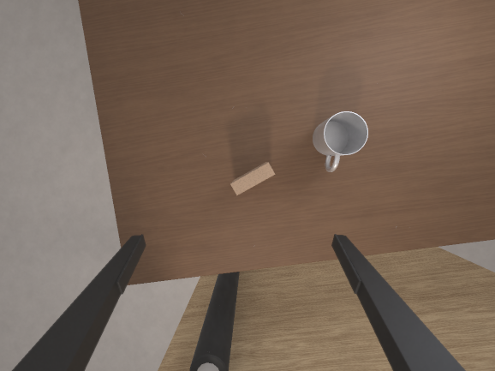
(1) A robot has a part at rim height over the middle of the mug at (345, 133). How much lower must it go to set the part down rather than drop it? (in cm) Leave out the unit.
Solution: 8.2
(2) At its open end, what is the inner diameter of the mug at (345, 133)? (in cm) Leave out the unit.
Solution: 7.7
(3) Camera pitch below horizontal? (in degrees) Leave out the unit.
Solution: 84
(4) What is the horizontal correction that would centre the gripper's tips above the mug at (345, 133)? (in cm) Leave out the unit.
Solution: 20.6
